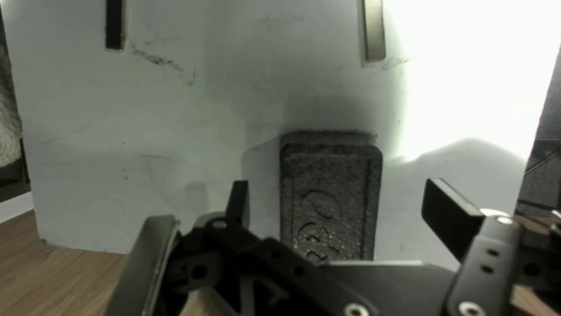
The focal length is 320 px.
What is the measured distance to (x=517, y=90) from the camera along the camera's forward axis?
16.0 cm

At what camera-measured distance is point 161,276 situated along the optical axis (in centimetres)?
8.7

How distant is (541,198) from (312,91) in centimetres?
114.8

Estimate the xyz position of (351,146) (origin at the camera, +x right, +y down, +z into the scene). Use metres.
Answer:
(0.036, -0.006, 0.159)

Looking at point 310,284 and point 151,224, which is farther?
point 151,224

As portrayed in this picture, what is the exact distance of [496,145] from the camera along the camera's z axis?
0.552 ft

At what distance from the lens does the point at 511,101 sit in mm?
162

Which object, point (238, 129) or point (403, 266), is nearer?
point (403, 266)

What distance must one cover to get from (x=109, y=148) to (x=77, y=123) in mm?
25

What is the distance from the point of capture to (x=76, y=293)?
56.5 centimetres

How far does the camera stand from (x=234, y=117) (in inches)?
7.24

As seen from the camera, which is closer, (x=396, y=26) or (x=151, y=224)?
(x=151, y=224)

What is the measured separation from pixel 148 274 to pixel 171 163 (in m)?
0.116

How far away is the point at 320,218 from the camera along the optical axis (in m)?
0.164

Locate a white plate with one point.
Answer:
[131,131]

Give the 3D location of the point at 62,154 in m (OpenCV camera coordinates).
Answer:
(-0.138, -0.003, 0.205)

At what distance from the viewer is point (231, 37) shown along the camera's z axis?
6.84 inches

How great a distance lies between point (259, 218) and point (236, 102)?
0.071 metres
